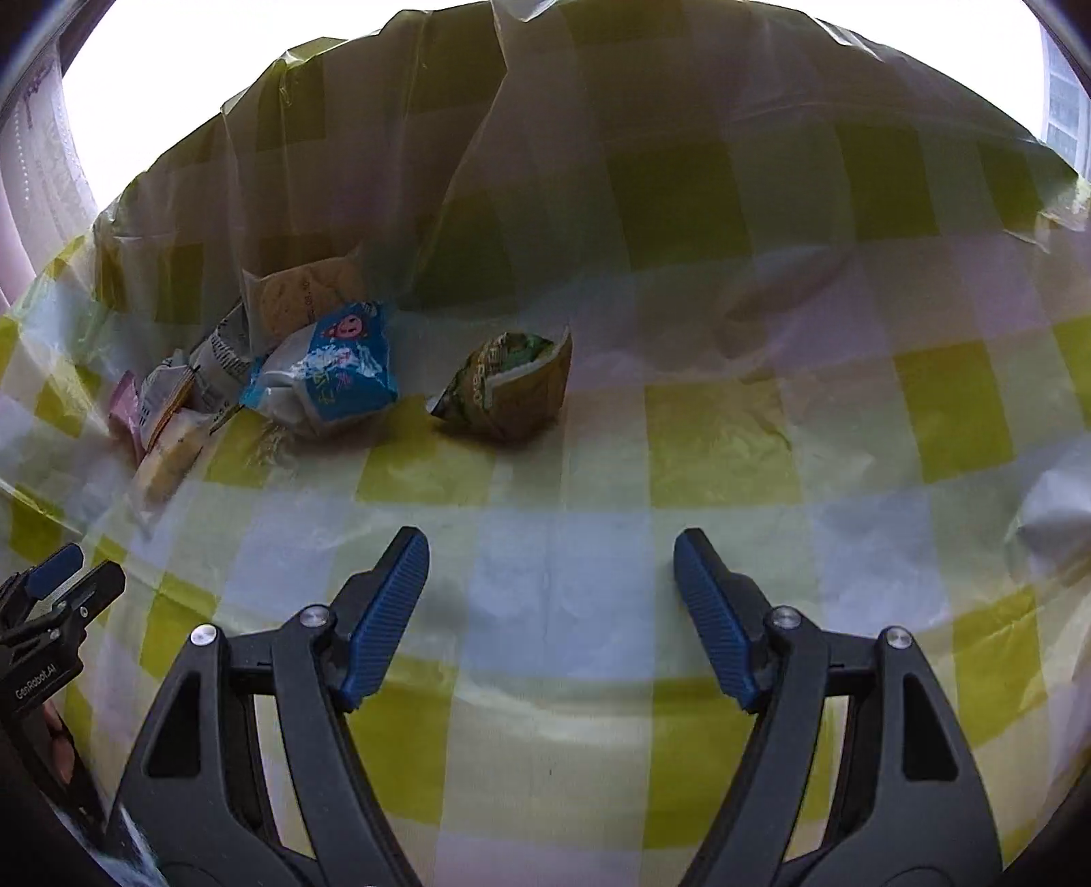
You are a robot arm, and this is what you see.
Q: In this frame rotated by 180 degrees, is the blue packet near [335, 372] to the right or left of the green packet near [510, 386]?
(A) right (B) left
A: (A) right
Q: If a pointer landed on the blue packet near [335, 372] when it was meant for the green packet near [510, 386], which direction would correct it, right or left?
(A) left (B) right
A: (B) right
